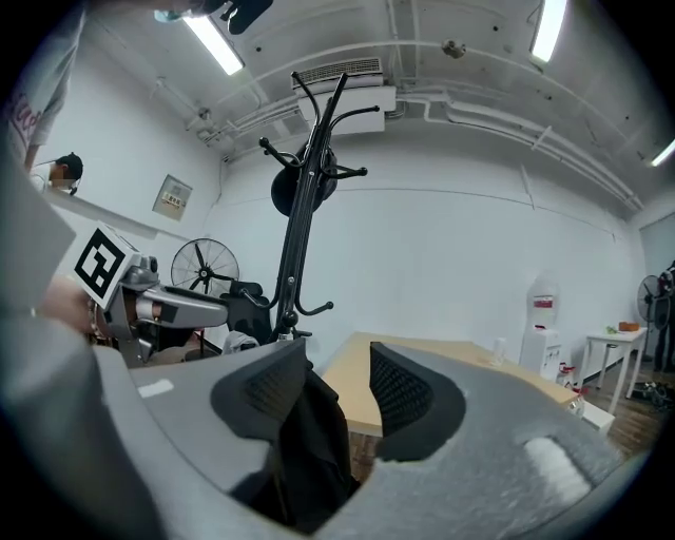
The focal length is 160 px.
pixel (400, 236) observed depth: 4.3 feet
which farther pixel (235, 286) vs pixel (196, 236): pixel (196, 236)
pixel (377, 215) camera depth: 4.6 feet
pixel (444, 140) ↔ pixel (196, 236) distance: 11.4 feet
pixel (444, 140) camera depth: 4.3 feet
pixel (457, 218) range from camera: 3.9 feet
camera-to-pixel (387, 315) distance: 4.1 feet
